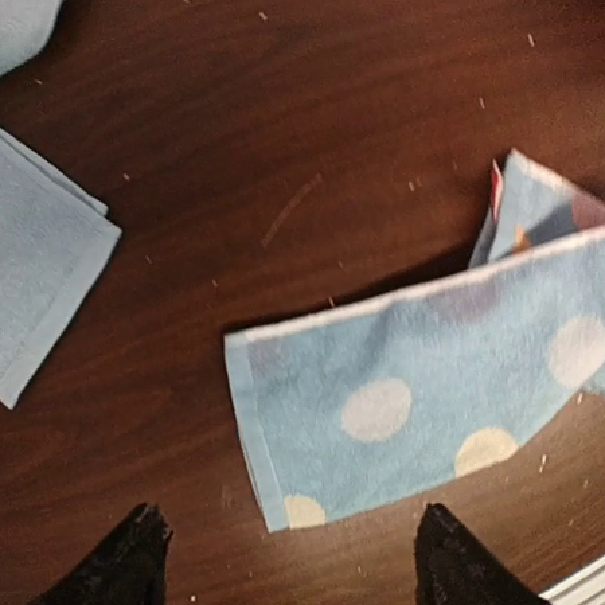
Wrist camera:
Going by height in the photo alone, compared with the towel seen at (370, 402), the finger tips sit lower.
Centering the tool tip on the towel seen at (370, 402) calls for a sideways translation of 2 inches to the right.
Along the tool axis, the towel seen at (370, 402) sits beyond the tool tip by 6 inches.
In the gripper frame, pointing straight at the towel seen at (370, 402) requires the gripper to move down.
